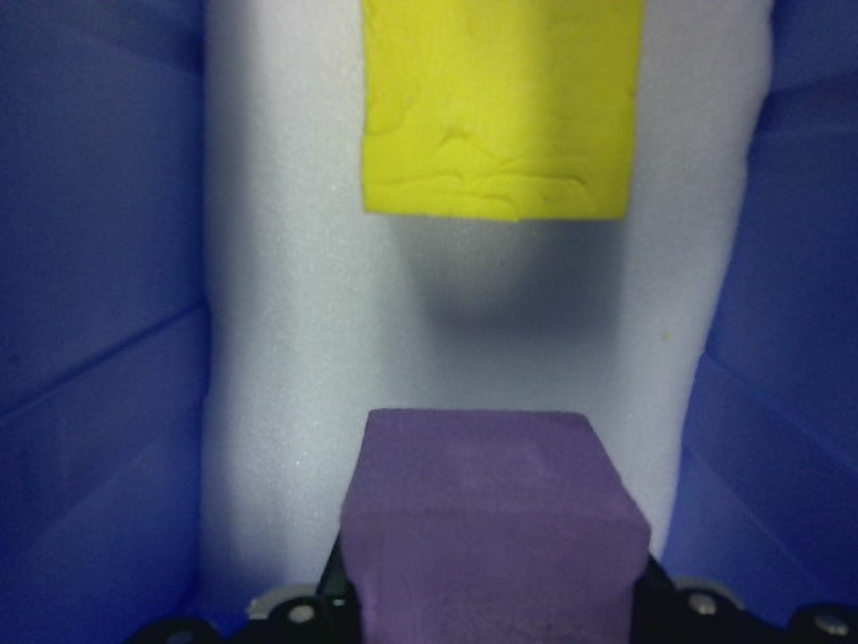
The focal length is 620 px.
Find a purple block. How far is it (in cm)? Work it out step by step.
Pixel: (495, 529)
Endpoints: (341, 527), (648, 527)
Span in the image = 648 - 341 = 307 px
Real span ≈ 5.8 cm
Distance = focal length × real span / span in the image = 620 × 5.8 / 307 = 11.7 cm
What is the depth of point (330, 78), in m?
0.180
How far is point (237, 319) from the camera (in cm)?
19.9
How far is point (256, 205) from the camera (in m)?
0.190
